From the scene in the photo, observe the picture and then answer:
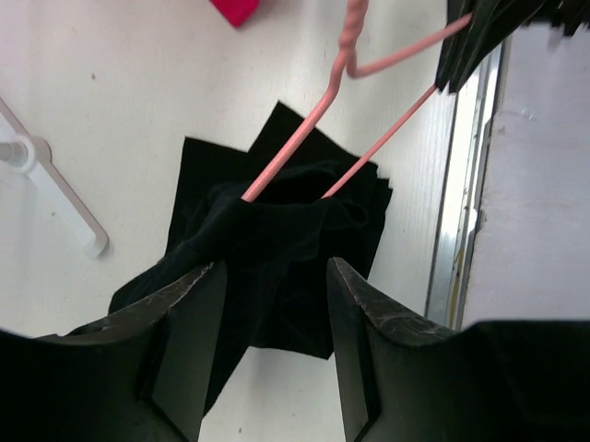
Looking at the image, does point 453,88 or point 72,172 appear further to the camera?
point 72,172

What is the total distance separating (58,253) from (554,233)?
0.652 m

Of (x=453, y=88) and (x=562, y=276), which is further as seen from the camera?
(x=562, y=276)

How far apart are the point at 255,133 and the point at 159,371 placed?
41.1 cm

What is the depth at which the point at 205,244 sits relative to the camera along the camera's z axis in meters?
0.169

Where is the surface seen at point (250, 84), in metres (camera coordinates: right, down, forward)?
(-0.048, -0.179, 0.460)

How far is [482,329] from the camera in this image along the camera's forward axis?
35 millimetres

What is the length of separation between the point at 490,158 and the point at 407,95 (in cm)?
11.9

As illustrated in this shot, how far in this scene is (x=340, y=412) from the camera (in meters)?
0.456

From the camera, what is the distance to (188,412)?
100 millimetres

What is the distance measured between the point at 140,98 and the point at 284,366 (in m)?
0.410

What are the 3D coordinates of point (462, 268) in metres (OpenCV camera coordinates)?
(0.204, 0.051, 0.420)

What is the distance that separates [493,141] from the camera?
40.2 centimetres

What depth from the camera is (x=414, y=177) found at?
16.68 inches

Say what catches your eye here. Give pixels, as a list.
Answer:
- hanger (292, 144)

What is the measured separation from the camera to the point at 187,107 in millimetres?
480

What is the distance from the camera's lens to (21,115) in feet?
1.758

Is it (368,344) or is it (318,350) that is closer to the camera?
(368,344)
